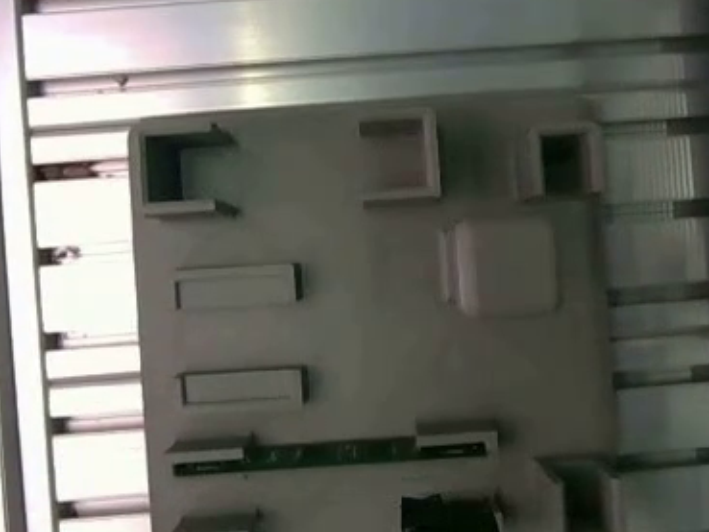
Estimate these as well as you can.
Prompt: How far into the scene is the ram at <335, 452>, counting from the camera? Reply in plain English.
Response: Around 35.2 centimetres.

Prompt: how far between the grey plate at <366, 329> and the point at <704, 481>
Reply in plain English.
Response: It's about 17.8 centimetres.

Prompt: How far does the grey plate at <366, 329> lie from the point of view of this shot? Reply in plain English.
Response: The depth is 35.3 centimetres.

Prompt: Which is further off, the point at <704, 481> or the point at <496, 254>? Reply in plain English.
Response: Looks like the point at <704, 481>.

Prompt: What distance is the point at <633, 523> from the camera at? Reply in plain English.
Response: The camera is 35.8 centimetres from the point at <633, 523>.

